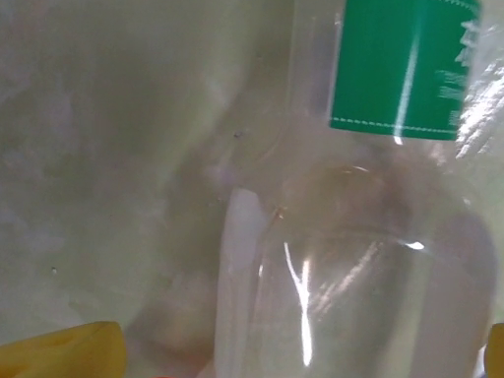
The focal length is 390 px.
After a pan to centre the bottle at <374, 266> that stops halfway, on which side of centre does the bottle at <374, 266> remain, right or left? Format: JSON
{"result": "right"}
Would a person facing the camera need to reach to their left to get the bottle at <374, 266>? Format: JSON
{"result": "yes"}
